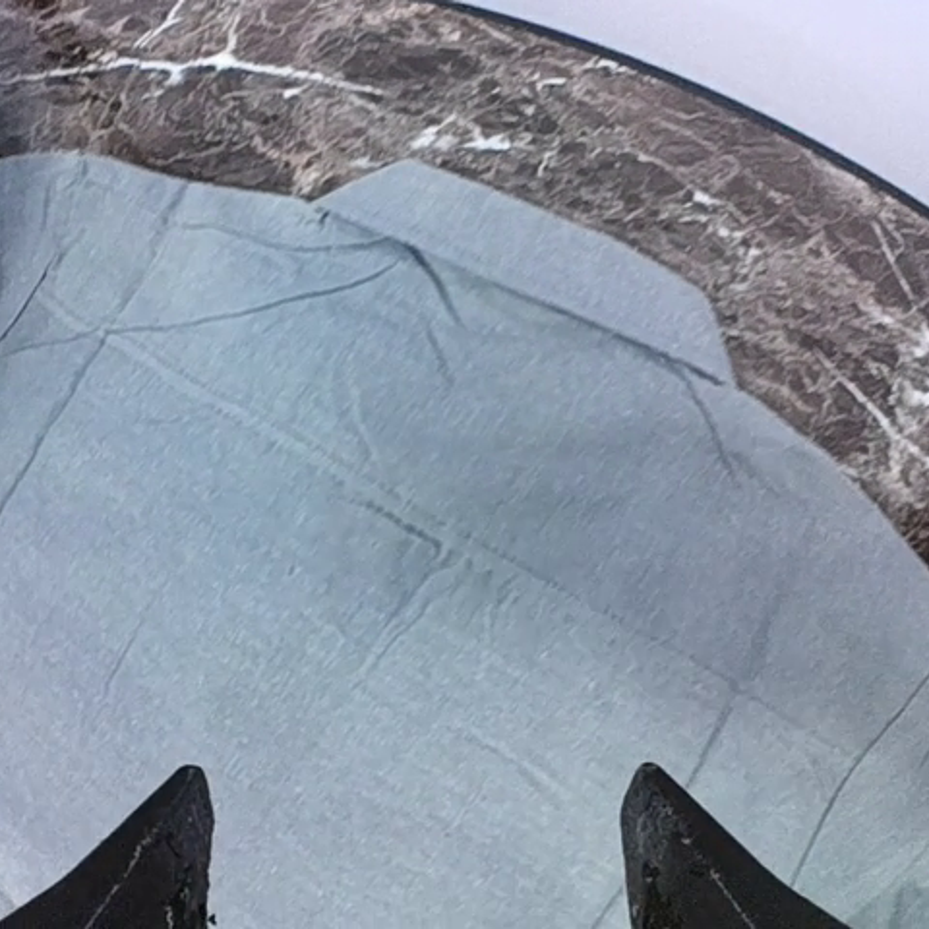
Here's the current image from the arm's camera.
the grey cloth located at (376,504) lateral offset from jaws: Left: 14 mm.
the grey cloth along-axis offset from the gripper tips: 131 mm.
